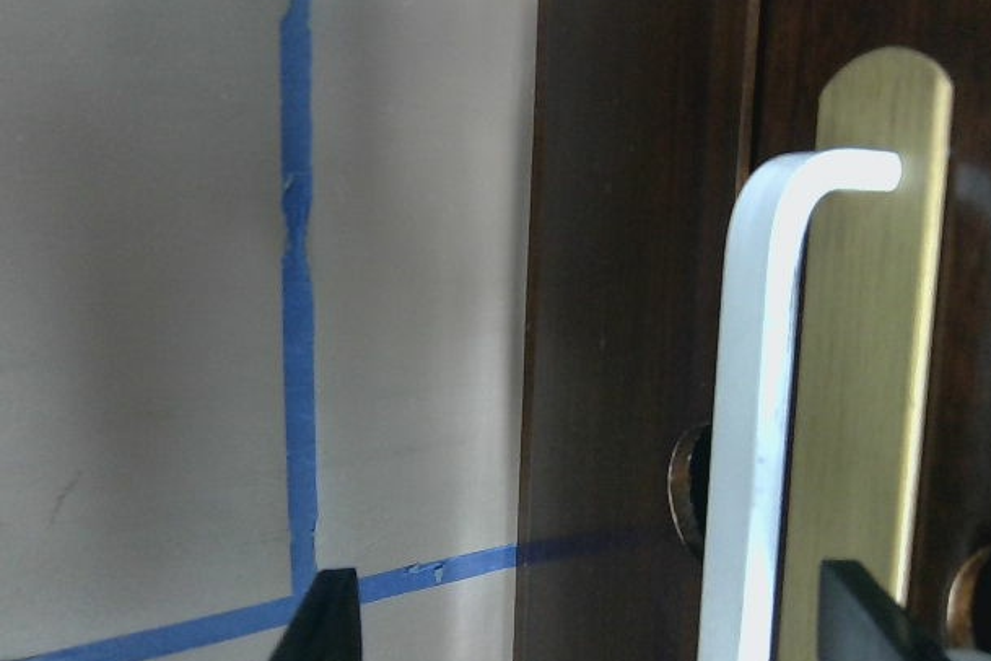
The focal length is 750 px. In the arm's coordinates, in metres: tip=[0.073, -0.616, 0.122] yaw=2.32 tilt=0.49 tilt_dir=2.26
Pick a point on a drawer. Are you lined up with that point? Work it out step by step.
Drawer: at (627, 324)
Spot straight below the gripper: (396, 431)
Offset right in the image ≈ 0.059 m
Offset up in the image ≈ 0.041 m
Image right, in the arm's axes = (cos(yaw), sin(yaw)) = (cos(2.32), sin(2.32)) = (-0.681, 0.732)
Image up, in the arm's axes = (-sin(yaw), cos(yaw)) = (-0.732, -0.681)
Move = offset right × image right + offset up × image up = 0.059 × (-0.681, 0.732) + 0.041 × (-0.732, -0.681) = (-0.070, 0.015) m
Target = tip + move = (0.073, -0.616) + (-0.070, 0.015) = (0.003, -0.601) m
Distance to move = √((-0.070)² + 0.015²) = 0.072 m
Lined up (within 0.02 m)? 0.072 ≥ 0.02, so no
